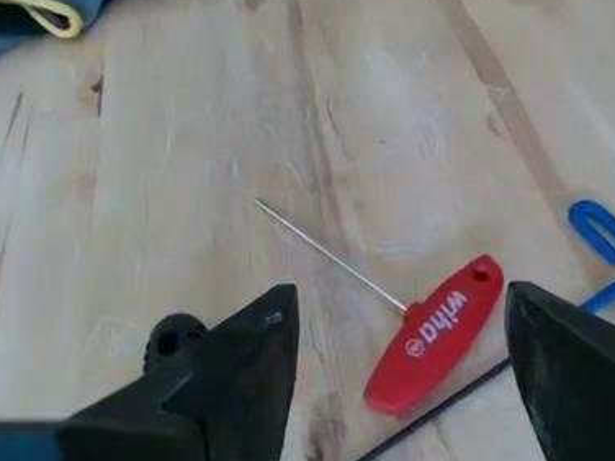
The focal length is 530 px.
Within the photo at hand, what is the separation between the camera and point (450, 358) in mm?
198

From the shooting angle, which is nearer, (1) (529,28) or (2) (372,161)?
(2) (372,161)

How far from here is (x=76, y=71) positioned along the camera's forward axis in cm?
35.4

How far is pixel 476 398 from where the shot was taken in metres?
0.199

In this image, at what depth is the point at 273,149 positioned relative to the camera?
0.287 m

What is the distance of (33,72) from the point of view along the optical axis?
0.360m

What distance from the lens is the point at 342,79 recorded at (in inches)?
12.14

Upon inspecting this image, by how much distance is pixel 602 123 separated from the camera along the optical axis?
0.847 feet

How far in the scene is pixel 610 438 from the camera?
71 millimetres

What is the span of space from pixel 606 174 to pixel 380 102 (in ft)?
0.404

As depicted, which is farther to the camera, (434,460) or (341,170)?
(341,170)

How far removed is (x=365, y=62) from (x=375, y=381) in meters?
0.195

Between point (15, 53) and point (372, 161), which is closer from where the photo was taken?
point (372, 161)

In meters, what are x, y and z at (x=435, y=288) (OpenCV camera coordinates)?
(0.056, 0.025, 0.226)

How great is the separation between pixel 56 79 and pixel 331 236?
224 mm

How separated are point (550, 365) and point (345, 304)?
0.145 metres

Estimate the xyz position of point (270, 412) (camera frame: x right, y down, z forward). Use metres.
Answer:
(-0.005, 0.028, 0.083)

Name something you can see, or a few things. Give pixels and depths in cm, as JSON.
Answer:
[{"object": "red screwdriver", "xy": [434, 332], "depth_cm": 20.1}]
